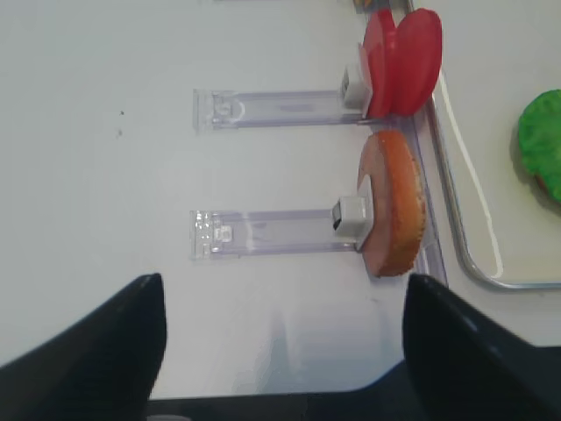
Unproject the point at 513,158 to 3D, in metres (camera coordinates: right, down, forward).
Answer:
(0.191, -0.027, 0.358)

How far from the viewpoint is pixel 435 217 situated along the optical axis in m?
0.34

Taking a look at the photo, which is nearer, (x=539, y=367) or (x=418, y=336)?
(x=539, y=367)

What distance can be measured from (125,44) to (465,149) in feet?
1.04

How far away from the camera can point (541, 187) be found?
0.35 m

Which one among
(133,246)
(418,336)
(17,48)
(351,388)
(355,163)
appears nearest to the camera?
(418,336)

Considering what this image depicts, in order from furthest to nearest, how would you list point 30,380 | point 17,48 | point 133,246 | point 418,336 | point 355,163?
point 17,48 > point 355,163 > point 133,246 > point 418,336 > point 30,380

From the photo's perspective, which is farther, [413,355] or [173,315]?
[173,315]

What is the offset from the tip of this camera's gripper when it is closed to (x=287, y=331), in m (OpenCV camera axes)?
(0.003, 0.069, 0.177)

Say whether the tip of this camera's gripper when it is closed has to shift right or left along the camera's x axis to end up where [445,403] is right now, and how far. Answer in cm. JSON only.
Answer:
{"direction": "right", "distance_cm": 3.4}

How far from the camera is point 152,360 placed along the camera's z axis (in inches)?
4.28

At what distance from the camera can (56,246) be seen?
31.9 centimetres

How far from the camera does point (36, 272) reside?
311mm

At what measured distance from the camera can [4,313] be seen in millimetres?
299

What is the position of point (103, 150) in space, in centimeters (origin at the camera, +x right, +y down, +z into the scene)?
(-14.5, -3.3, 35.4)

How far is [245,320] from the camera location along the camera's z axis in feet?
0.98

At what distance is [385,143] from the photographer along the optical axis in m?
0.26

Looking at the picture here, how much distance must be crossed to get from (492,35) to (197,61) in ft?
0.91

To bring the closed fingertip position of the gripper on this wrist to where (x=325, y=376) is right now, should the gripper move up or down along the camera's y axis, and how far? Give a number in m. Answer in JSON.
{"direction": "down", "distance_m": 0.096}

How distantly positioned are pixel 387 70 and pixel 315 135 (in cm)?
8.3

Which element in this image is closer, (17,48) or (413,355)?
(413,355)

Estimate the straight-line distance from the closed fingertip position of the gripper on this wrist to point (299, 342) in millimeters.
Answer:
190

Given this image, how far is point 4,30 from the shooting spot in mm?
408

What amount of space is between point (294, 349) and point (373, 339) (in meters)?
0.06

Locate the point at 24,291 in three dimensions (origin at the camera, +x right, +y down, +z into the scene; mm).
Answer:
(-182, 71, 306)

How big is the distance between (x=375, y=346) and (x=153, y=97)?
0.27 m

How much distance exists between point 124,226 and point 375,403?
216mm
